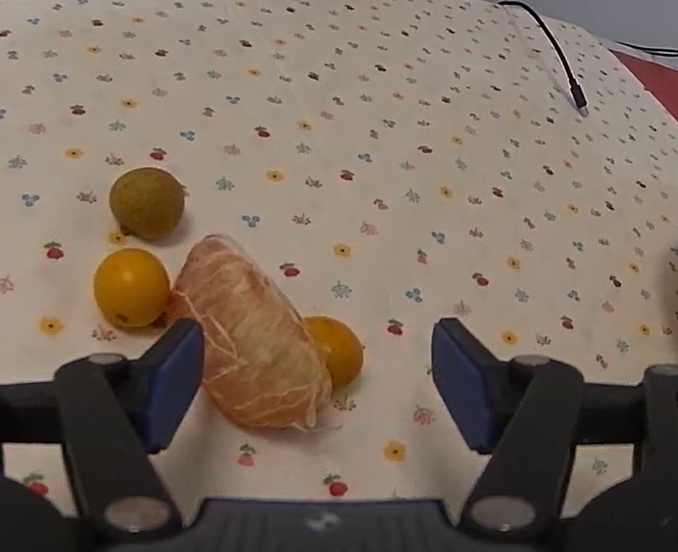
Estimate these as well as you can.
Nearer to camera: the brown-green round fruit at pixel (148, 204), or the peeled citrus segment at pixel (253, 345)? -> peeled citrus segment
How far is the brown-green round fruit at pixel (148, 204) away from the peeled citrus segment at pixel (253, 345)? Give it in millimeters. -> 71
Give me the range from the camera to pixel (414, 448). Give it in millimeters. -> 205
